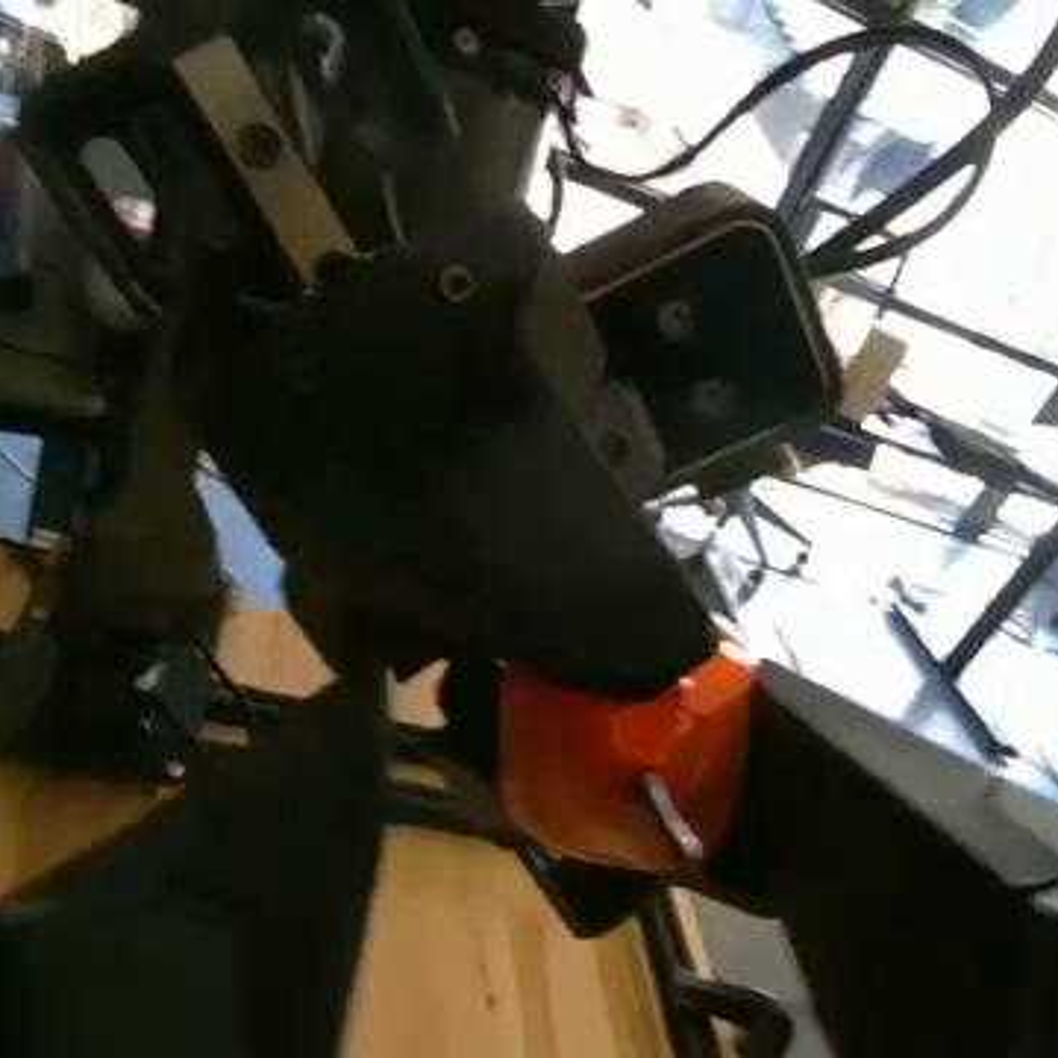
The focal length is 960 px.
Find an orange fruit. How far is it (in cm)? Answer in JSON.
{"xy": [630, 756], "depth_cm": 9.9}
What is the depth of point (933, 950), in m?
0.07
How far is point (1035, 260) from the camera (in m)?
3.71
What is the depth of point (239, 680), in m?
0.66
